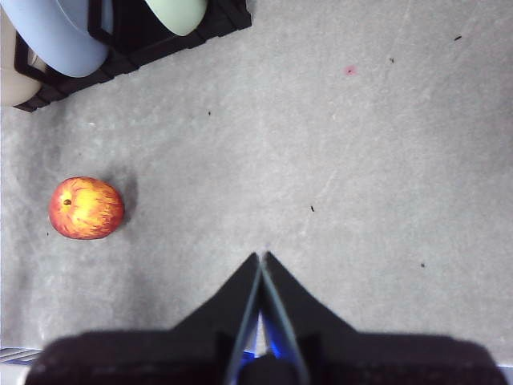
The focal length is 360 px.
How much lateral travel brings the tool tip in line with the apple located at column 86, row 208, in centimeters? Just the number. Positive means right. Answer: -19.0
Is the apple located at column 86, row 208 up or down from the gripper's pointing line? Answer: down
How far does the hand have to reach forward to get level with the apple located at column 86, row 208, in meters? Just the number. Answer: 0.245
